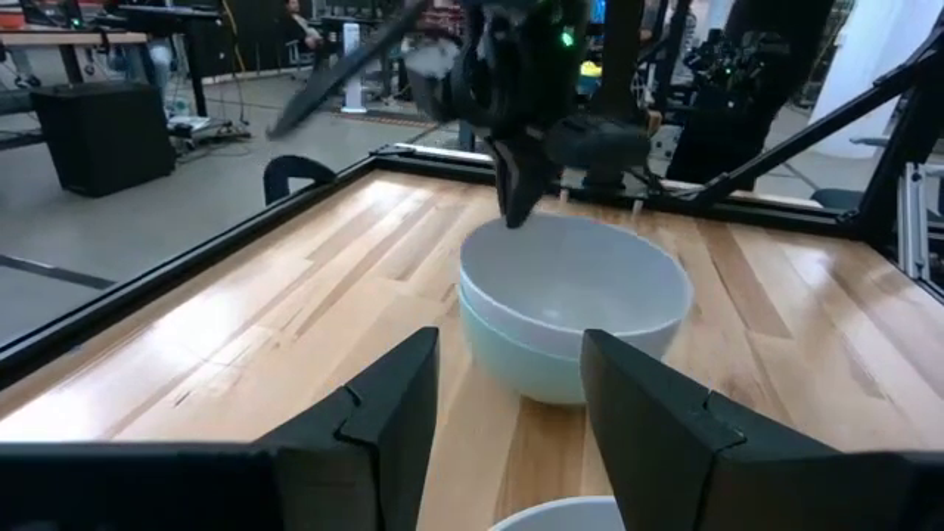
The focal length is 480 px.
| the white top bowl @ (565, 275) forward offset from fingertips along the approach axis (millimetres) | 238 |
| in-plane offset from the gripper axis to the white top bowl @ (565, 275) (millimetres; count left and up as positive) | (-56, -70) |
